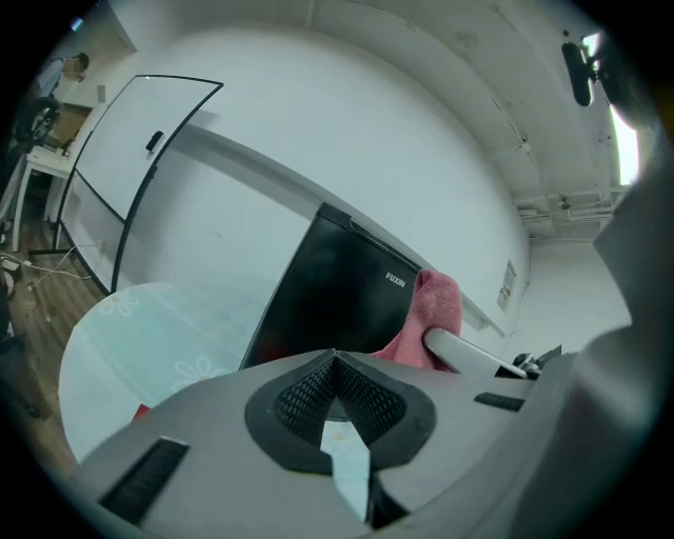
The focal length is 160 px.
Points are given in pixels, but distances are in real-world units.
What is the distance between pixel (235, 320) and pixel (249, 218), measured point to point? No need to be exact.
I get 55 cm.

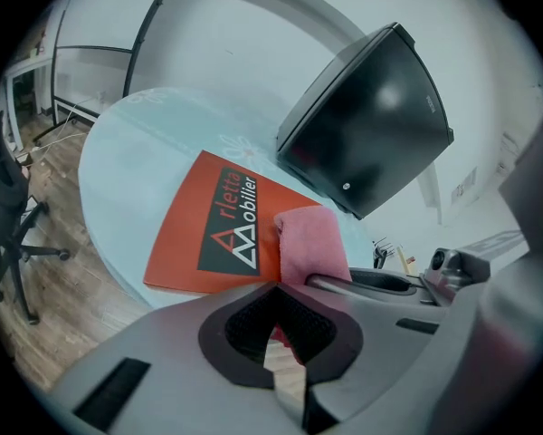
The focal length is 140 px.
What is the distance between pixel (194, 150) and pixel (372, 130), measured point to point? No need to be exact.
I get 39 cm.

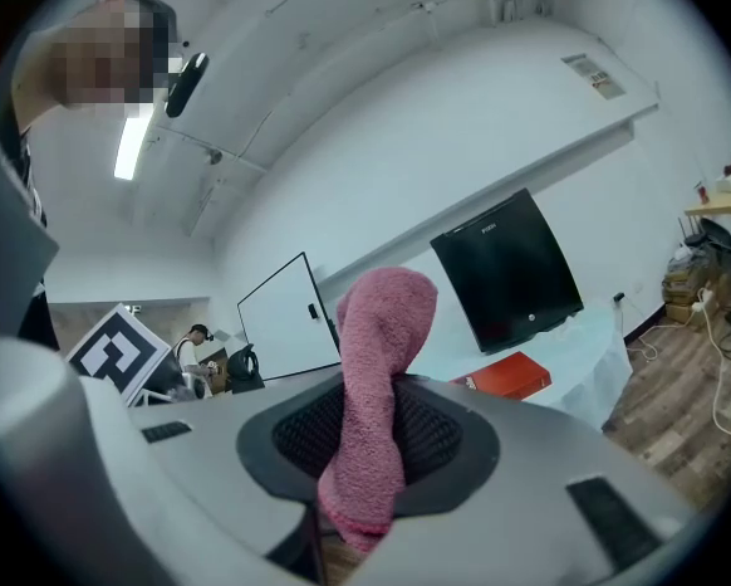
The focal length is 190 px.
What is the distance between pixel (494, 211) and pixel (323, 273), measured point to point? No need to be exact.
I get 123 cm.

